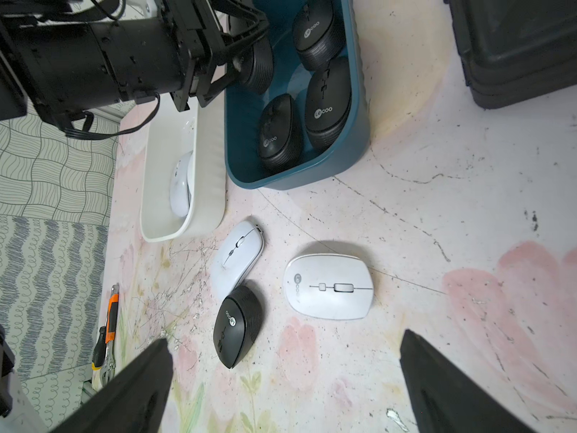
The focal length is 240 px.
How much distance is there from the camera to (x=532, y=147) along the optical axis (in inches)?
6.89

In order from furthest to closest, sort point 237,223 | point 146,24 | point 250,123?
point 237,223, point 250,123, point 146,24

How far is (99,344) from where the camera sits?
0.564 metres

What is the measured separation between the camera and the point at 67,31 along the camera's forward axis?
0.172 m

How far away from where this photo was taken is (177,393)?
38.7 cm

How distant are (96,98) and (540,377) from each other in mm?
368

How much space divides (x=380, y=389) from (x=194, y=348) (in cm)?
28.4

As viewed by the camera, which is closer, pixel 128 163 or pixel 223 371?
pixel 223 371

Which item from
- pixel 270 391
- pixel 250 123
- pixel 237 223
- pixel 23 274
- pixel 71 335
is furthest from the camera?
pixel 71 335

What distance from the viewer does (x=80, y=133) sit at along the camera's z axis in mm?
206

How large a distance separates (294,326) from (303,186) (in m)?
0.151

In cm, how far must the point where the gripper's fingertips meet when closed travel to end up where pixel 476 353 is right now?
16.6

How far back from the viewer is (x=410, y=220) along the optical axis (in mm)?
217

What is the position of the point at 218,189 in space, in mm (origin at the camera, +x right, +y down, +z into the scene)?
(-105, -38, 361)

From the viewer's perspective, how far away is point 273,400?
0.278 meters

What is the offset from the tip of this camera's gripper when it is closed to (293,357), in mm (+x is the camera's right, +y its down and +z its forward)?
(6, 96, 174)

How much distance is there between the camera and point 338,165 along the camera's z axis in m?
0.229

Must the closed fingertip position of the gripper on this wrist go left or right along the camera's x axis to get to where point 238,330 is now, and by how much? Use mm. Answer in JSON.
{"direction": "left", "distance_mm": 57}

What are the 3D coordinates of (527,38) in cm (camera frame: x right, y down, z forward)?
(13.1, -9.1, 13.4)

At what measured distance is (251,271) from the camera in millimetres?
326

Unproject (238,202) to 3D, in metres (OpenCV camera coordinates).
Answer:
(-0.075, -0.020, 0.361)

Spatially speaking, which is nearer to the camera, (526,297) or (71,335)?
(526,297)

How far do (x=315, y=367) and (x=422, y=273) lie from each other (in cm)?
13.9

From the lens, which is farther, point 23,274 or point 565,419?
point 23,274

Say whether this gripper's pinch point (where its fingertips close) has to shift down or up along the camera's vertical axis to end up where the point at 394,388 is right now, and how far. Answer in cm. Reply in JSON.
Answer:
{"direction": "down", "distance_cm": 8.5}

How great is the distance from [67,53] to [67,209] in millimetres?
672

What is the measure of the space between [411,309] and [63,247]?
0.832m
